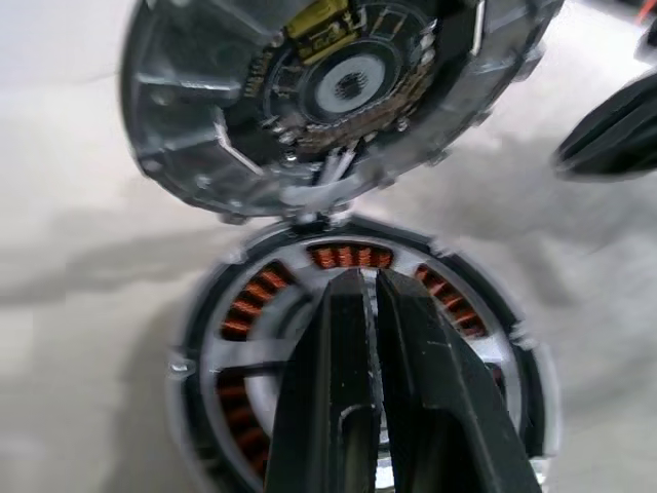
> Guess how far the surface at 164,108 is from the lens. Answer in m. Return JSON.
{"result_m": 0.070}
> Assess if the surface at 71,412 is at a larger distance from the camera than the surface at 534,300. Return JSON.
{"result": false}
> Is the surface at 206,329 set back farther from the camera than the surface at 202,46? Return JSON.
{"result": true}
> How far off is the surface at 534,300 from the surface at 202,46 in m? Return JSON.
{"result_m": 0.143}
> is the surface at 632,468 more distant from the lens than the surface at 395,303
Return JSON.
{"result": true}
